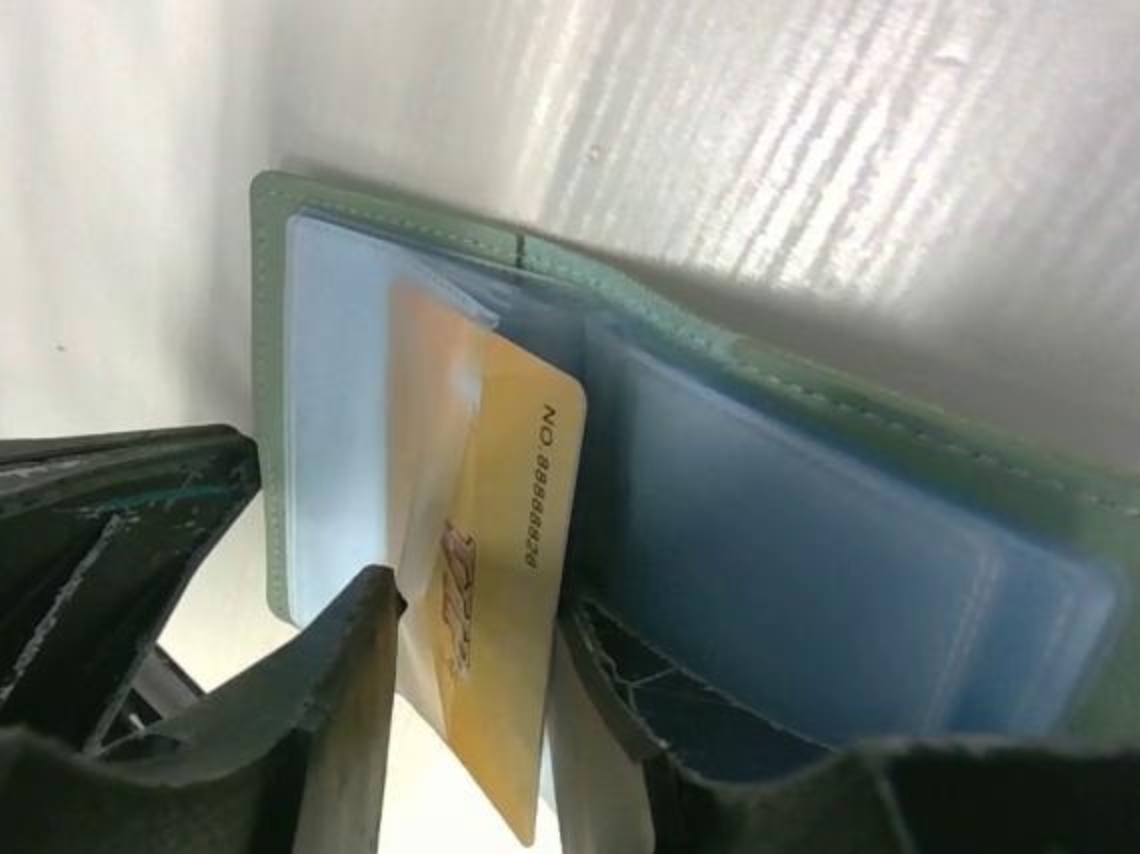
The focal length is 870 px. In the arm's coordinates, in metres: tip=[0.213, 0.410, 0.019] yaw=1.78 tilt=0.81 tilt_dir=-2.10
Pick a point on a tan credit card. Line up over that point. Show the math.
Tan credit card: pixel (483, 615)
Going straight down, the gripper lands at: (466, 580)
Error right in the picture ≈ 0.009 m
Error up in the picture ≈ -0.001 m
Picture right, in the arm's axes = (cos(yaw), sin(yaw)) = (cos(1.78), sin(1.78)) = (-0.208, 0.978)
Picture up, in the arm's axes = (-sin(yaw), cos(yaw)) = (-0.978, -0.208)
Move = error right * picture right + error up * picture up = 0.009 * (-0.208, 0.978) + (-0.001) * (-0.978, -0.208) = (-0.001, 0.009) m
Goal = tip + move = (0.213, 0.410) + (-0.001, 0.009) = (0.212, 0.419) m
Distance to move = sqrt((-0.001)^2 + 0.009^2) = 0.009 m
Already lined up (within 0.02 m)? 0.009 < 0.02, so yes
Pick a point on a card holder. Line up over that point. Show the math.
Card holder: pixel (913, 579)
Going straight down, the gripper lands at: (466, 580)
Error right in the picture ≈ 0.068 m
Error up in the picture ≈ 0.021 m
Picture right, in the arm's axes = (cos(yaw), sin(yaw)) = (cos(1.78), sin(1.78)) = (-0.208, 0.978)
Picture up, in the arm's axes = (-sin(yaw), cos(yaw)) = (-0.978, -0.208)
Move = error right * picture right + error up * picture up = 0.068 * (-0.208, 0.978) + 0.021 * (-0.978, -0.208) = (-0.035, 0.062) m
Goal = tip + move = (0.213, 0.410) + (-0.035, 0.062) = (0.178, 0.472) m
Distance to move = sqrt((-0.035)^2 + 0.062^2) = 0.071 m
Already lined up (within 0.02 m)? 0.071 >= 0.02, so no
